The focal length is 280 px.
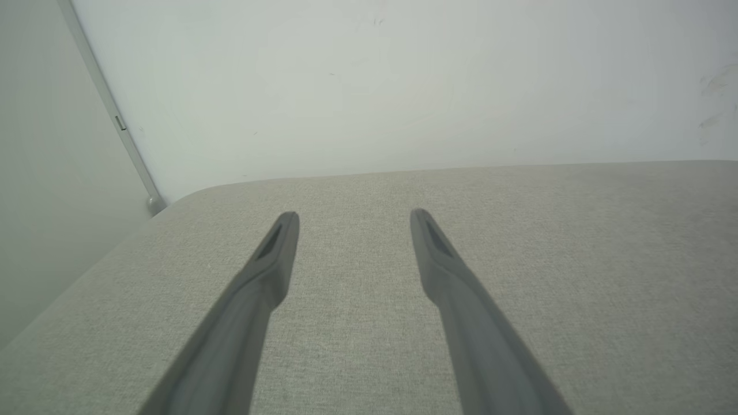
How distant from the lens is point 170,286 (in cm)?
30.1

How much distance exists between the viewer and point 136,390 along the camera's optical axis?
0.207m

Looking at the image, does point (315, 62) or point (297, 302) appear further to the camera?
point (315, 62)

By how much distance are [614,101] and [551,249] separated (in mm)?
550

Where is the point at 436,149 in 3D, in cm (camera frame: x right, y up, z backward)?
(16.6, 11.8, -70.1)

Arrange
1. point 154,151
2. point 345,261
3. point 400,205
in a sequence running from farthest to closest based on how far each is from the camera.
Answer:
point 154,151, point 400,205, point 345,261

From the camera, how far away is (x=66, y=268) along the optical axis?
0.597m

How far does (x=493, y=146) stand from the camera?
2.246 ft

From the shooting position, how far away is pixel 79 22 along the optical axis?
0.625 m

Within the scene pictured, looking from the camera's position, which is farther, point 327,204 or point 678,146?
point 678,146

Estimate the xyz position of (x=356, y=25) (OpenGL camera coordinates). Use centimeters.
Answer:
(-2.8, 36.2, -59.3)

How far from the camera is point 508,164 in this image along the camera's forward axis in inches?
27.64

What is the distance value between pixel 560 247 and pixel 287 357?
0.287 metres

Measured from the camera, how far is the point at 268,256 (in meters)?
0.085

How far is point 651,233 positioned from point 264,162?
2.526ft

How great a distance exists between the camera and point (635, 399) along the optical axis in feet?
0.581

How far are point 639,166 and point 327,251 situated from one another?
0.538 meters

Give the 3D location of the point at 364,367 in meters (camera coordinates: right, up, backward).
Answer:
(-0.004, -0.129, -0.212)

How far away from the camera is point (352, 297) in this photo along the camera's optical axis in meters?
0.265

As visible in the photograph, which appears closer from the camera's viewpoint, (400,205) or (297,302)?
(297,302)

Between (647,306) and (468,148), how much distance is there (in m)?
0.510

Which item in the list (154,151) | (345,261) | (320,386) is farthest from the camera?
(154,151)
